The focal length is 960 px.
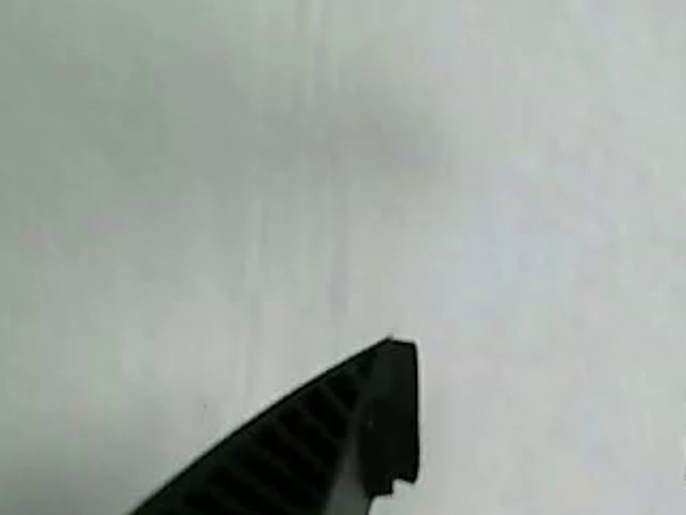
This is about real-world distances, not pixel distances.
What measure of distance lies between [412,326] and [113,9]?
8.4 centimetres

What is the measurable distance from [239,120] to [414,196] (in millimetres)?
37

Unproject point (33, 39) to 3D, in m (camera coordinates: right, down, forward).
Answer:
(-0.059, -0.042, 0.195)

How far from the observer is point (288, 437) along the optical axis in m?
0.111

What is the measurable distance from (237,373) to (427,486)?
1.69 inches

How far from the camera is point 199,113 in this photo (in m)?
0.190

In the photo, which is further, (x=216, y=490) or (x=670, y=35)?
(x=670, y=35)

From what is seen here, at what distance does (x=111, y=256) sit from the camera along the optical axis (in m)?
0.195

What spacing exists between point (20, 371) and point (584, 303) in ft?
0.364

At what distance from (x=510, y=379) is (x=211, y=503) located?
9.4cm

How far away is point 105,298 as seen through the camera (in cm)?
19.5

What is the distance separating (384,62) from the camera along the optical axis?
0.602 feet

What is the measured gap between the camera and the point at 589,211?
17.9 cm

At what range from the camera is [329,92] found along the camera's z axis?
18.6 centimetres

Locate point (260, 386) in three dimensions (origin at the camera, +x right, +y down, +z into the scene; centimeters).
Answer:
(-1.6, 2.5, 19.1)

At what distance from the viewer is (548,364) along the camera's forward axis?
0.182 meters

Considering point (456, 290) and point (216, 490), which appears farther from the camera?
point (456, 290)

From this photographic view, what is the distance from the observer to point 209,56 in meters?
0.189

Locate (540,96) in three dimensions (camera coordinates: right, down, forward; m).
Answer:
(0.037, -0.031, 0.179)

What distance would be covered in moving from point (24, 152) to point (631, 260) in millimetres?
119

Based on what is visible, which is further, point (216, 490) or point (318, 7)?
point (318, 7)
